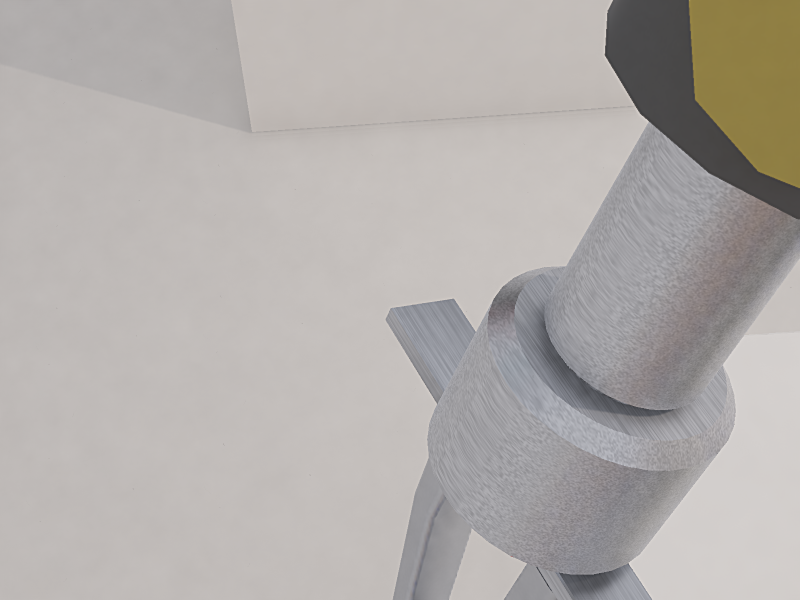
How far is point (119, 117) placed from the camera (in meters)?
1.960

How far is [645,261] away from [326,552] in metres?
1.373

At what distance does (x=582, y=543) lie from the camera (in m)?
0.328

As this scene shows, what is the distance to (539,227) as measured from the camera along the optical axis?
185.7cm

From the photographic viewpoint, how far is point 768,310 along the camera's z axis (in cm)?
178.7

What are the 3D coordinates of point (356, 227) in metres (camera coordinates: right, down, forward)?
(-0.059, -0.098, 1.859)

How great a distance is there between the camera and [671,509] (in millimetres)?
333

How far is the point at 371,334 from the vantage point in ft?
5.816

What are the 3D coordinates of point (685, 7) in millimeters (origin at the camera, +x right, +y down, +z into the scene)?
(51, -52, 245)

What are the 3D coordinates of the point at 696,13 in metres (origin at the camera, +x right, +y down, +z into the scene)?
(0.045, -0.044, 0.209)

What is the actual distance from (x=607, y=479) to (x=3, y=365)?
5.066 feet

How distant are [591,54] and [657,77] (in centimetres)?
164.5

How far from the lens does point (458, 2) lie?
1.750m

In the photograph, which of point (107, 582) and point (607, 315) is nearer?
point (607, 315)

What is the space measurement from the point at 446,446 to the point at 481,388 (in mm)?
23

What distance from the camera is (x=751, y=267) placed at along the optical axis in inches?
11.11

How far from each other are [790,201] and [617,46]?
0.045 m

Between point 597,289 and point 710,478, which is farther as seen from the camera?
point 710,478

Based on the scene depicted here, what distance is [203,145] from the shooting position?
1933mm

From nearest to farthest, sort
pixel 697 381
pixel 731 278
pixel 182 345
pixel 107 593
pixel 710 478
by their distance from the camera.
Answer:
pixel 731 278, pixel 697 381, pixel 710 478, pixel 107 593, pixel 182 345

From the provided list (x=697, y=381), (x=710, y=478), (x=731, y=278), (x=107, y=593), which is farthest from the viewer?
(x=107, y=593)

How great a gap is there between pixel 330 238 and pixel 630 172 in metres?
1.566
